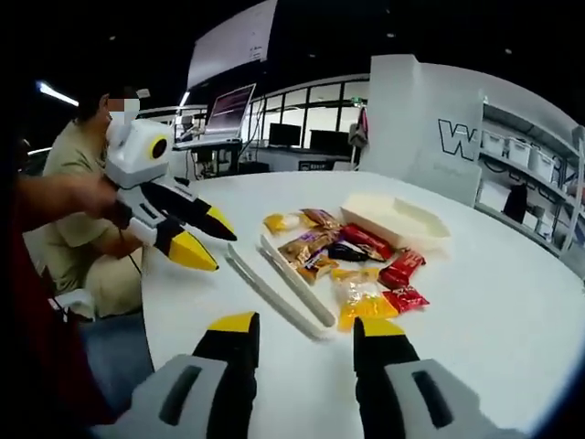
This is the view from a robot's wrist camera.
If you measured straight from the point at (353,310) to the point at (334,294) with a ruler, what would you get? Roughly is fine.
34 millimeters
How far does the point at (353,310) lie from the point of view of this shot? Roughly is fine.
142 millimeters
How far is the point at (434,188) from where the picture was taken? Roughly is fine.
2063 millimeters
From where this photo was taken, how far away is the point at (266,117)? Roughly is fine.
4617 millimeters
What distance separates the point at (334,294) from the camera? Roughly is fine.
174 millimeters
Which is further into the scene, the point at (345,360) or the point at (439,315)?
the point at (439,315)
